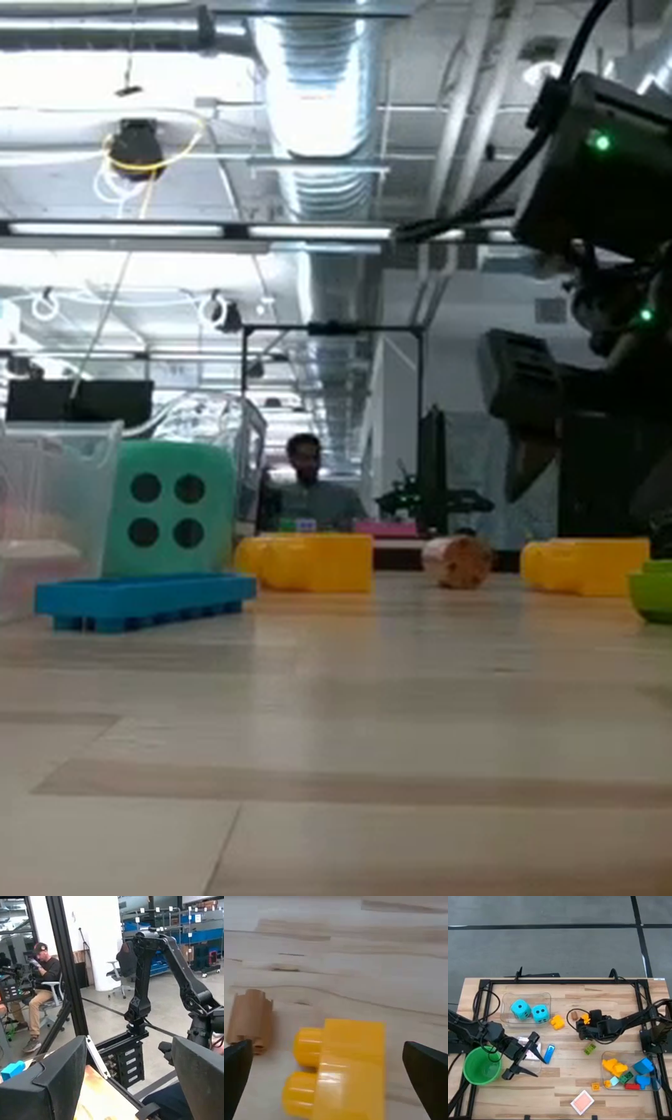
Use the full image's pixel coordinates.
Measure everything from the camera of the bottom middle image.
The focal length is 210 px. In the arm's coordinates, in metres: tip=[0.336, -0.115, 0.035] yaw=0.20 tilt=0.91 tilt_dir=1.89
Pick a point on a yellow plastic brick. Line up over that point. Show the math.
Yellow plastic brick: pixel (341, 1067)
Where the gripper would land: (331, 1060)
Offset right in the image ~ 0.005 m
Offset up in the image ~ -0.005 m
Image right, in the arm's axes = (cos(yaw), sin(yaw)) = (cos(0.20), sin(0.20)) = (0.980, 0.199)
Image up, in the arm's axes = (-sin(yaw), cos(yaw)) = (-0.199, 0.980)
Move = offset right * image right + offset up * image up = 0.005 * (0.980, 0.199) + (-0.005) * (-0.199, 0.980) = (0.006, -0.004) m
Target = tip + move = (0.336, -0.115) + (0.006, -0.004) = (0.342, -0.119) m
Length of the move = sqrt(0.006**2 + (-0.004)**2) = 0.007 m
Lined up before moving (within 0.02 m)? 0.007 < 0.02, so yes
